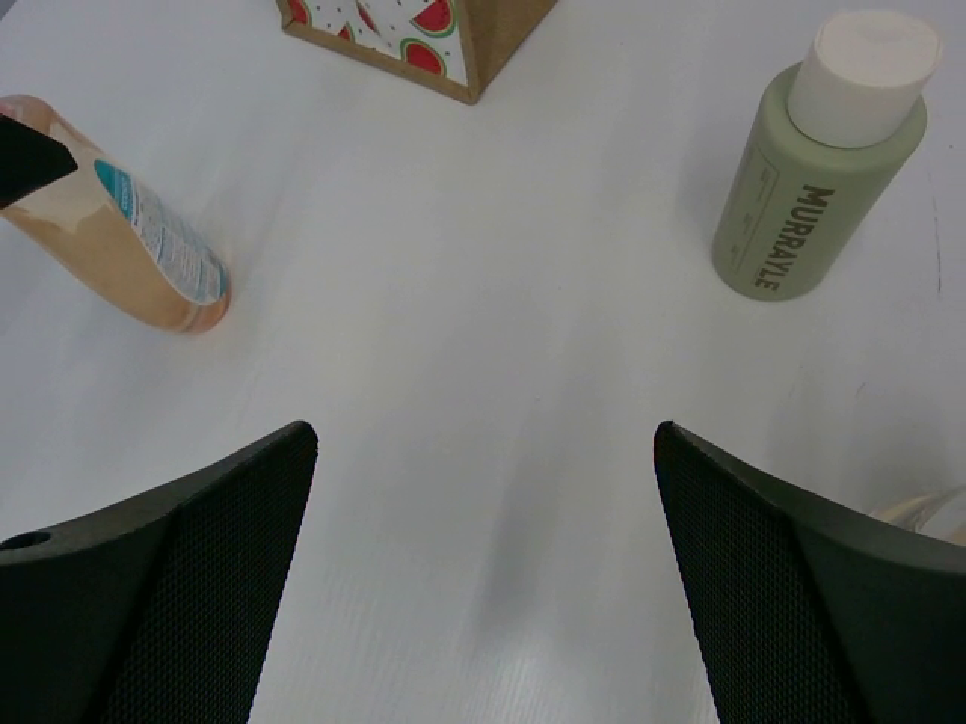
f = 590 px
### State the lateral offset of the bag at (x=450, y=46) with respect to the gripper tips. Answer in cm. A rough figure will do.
left 3 centimeters

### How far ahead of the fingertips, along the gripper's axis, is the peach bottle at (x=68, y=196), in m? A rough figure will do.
0.18 meters

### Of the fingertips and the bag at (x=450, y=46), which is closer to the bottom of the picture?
the fingertips

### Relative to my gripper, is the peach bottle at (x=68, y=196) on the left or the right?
left

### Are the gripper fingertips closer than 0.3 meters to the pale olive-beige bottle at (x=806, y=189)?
yes

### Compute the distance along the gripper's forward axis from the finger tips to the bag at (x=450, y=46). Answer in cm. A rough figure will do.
38 centimeters

